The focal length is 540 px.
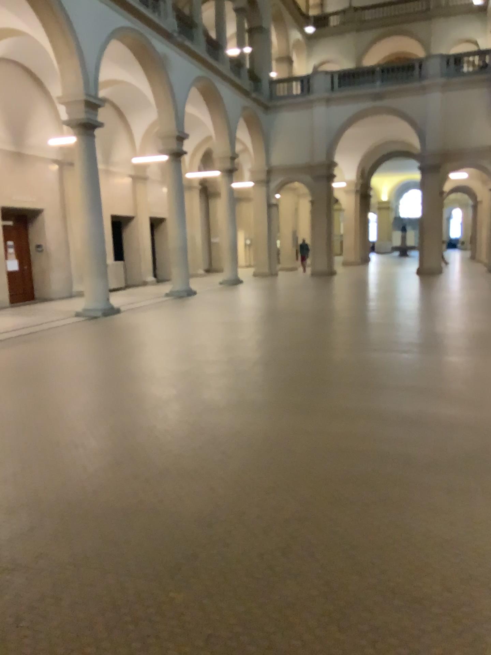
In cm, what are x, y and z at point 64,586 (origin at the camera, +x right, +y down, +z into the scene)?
(-82, 121, 246)

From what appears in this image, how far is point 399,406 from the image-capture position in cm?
482

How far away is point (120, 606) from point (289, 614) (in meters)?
0.72

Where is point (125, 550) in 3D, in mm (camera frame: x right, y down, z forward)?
(-604, 1165, 2738)

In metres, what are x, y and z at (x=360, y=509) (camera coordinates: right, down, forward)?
(0.66, 1.08, 3.07)

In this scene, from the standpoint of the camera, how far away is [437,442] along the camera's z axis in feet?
13.1

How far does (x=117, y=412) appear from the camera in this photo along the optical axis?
486 cm

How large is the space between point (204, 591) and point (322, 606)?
523 millimetres

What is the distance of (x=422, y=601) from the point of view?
7.52 ft

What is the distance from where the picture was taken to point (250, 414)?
4.73m

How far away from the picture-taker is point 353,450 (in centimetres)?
393

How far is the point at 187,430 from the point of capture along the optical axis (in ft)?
14.5

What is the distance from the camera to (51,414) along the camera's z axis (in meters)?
4.82

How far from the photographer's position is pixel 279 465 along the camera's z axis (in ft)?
12.1

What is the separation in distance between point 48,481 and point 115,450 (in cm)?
58

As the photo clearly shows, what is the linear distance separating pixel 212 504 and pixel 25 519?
107cm

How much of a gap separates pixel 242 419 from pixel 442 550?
2.22 m
